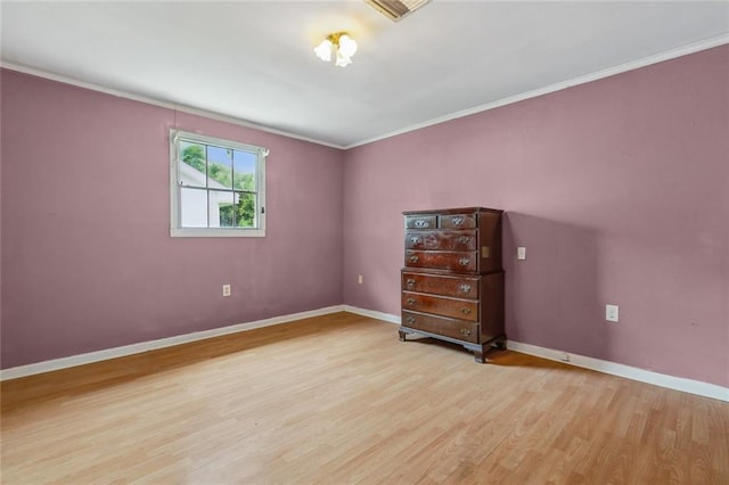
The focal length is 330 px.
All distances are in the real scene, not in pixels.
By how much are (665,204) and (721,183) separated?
30cm

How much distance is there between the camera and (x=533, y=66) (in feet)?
8.45

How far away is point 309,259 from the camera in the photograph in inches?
177

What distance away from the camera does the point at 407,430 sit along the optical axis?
6.09 ft

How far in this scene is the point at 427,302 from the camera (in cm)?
326

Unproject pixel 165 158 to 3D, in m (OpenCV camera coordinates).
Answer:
(-1.96, -0.82, 3.28)

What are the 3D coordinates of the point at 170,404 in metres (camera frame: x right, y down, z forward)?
(-1.25, 1.05, 2.15)

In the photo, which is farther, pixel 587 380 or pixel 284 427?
pixel 587 380

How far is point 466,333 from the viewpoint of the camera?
2961mm

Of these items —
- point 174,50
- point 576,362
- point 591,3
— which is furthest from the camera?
point 576,362

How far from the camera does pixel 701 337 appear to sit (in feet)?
7.45

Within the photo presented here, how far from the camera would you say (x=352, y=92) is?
3.05 meters

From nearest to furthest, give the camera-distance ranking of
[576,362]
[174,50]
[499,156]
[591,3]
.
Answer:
1. [591,3]
2. [174,50]
3. [576,362]
4. [499,156]

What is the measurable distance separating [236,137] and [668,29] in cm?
377

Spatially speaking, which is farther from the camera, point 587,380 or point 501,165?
point 501,165

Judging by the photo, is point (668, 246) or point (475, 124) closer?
point (668, 246)

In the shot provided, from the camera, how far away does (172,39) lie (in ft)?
7.21

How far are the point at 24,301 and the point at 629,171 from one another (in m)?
4.77

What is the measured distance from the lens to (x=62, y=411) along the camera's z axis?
2.07m

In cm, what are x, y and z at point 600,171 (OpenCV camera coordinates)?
(189, -57, 266)

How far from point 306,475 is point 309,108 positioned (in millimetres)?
3109

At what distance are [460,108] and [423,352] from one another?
247 cm

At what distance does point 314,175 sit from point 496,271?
2.66 metres
